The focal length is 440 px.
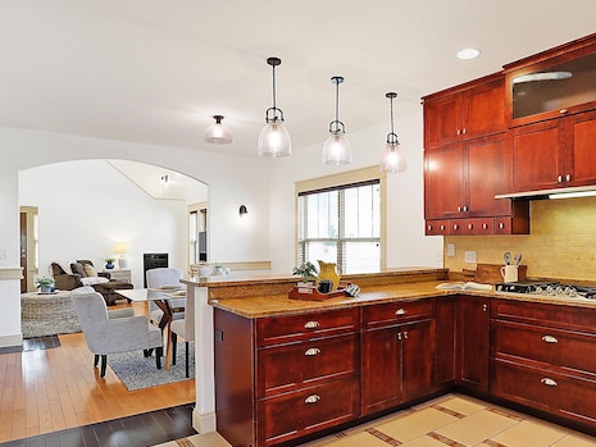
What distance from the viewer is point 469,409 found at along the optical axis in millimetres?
3306

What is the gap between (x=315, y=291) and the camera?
3.03 metres

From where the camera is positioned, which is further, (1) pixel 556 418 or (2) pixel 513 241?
(2) pixel 513 241

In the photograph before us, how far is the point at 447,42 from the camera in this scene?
3.03m

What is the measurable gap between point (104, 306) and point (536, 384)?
374 cm

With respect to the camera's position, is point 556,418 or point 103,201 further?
point 103,201

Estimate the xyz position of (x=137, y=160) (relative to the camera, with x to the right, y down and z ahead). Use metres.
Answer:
(-2.24, -0.88, 6.52)

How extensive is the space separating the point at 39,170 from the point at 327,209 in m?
8.15

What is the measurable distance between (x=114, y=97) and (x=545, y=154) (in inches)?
150

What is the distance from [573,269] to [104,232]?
11155 mm

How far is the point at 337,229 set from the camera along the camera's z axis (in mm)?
6159

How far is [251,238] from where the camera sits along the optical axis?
24.5ft

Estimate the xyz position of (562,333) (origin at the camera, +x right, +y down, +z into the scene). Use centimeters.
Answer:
(178, 74, 285)

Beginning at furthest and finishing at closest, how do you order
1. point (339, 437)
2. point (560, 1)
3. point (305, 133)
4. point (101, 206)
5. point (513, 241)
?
point (101, 206)
point (305, 133)
point (513, 241)
point (339, 437)
point (560, 1)

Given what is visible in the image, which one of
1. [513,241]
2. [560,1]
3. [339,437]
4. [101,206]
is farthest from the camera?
[101,206]

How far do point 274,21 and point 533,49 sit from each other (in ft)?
6.10

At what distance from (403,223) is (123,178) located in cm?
942

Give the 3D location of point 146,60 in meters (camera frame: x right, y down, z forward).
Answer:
(-1.12, -1.22, 3.48)

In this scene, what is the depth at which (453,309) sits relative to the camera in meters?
3.54

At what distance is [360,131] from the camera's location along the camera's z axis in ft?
18.2

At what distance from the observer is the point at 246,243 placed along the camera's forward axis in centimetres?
742

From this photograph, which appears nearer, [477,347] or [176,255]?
[477,347]

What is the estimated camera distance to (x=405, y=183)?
485 cm
